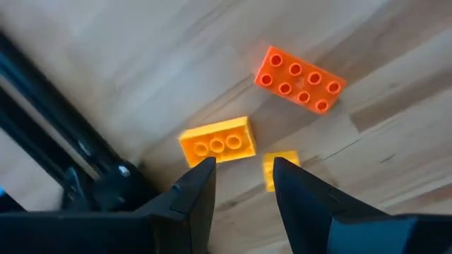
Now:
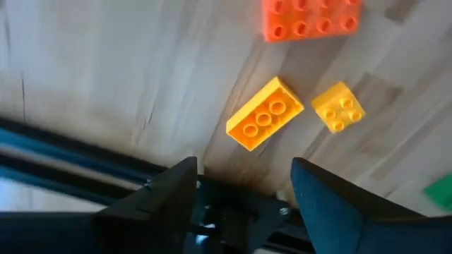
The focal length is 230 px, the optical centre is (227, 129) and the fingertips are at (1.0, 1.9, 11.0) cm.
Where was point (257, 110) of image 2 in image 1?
[215, 135]
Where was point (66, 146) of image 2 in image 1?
[23, 68]
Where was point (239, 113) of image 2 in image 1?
[199, 129]
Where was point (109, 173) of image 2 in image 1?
[51, 122]
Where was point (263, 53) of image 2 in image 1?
[247, 90]
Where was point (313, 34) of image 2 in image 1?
[290, 97]
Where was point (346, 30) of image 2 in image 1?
[316, 109]
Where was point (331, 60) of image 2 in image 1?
[297, 128]
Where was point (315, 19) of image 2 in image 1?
[299, 87]
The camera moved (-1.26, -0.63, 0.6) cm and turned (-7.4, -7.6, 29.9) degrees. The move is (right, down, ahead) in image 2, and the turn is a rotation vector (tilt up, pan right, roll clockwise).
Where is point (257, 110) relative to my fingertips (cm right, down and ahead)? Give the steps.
In image 1: (215, 135)
Lens distortion: small
Without the rotation = (215, 135) rotated by (7.4, 7.6, -29.9) degrees = (241, 104)
Parallax in x = 241 - 257 = -16 px
Pixels from centre = 241 - 227 = 14 px
Depth = (focal length * move right - pixels from centre * move ahead) / parallax = (230 * (-1.26) - 14 * 0.6) / (-16) = (-289.8 - 8.4) / (-16) = -298.2 / (-16) = 18.6 cm
Right of the camera = (x - centre x) * depth / focal length = (257 - 227) * 18.6 / 230 = 2.4 cm
Down from the camera = (y - centre y) * depth / focal length = (110 - 129) * 18.6 / 230 = -1.5 cm
From the fingertips = (right, down, depth) - fingertips = (2.4, -1.5, 18.6) - (1.0, 1.9, 11.0) = (1.4, -3.4, 7.6) cm
Between the fingers? no
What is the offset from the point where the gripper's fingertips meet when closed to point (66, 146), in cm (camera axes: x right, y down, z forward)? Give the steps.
In image 1: (23, 68)
Lens distortion: small
Without the rotation = (23, 68) rotated by (7.4, 7.6, -29.9) degrees = (59, 139)
Parallax in x = 59 - 66 = -7 px, too small to triangulate
Depth: about 23.0 cm
Right of the camera: about -16.3 cm
Down from the camera: about 1.7 cm
From the fingertips = (right, down, depth) - fingertips = (-16.3, 1.7, 23.0) - (1.0, 1.9, 11.0) = (-17.3, -0.2, 12.0) cm
Between the fingers? no
